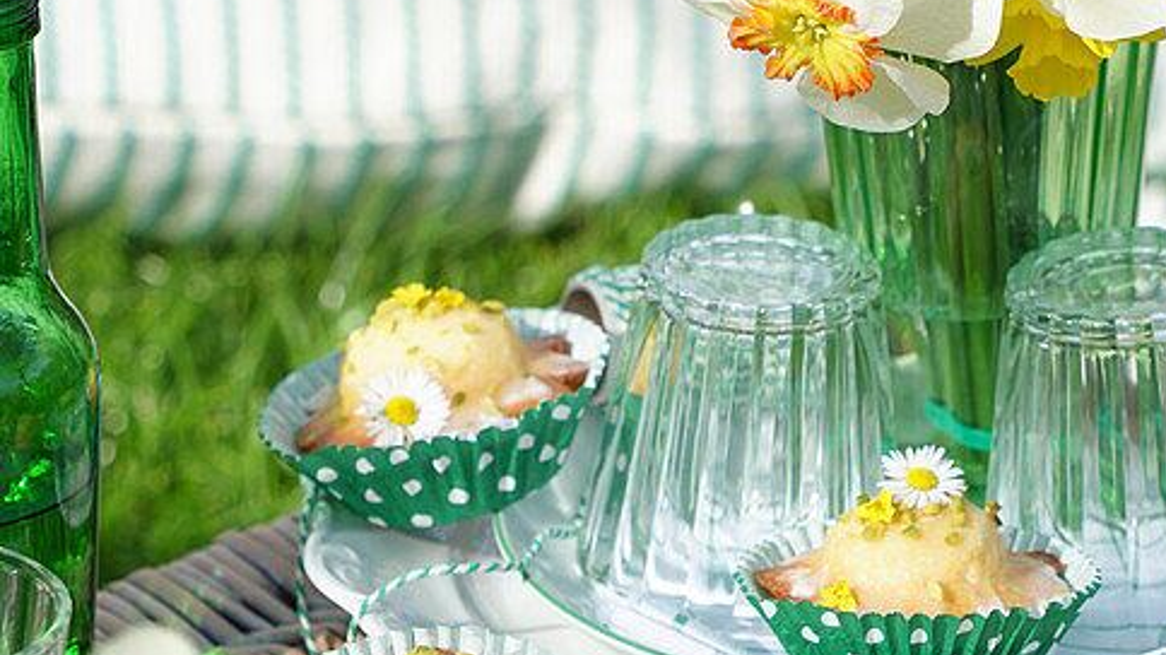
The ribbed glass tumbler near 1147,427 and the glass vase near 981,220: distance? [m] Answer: 0.067 m
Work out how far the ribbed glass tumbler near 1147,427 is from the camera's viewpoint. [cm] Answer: 104.7 cm
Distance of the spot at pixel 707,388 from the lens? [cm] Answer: 106.1 cm
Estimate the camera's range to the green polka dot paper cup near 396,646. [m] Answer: 1.007 m
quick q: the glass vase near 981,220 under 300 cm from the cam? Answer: Yes
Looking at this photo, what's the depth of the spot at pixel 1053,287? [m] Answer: 1.047 m
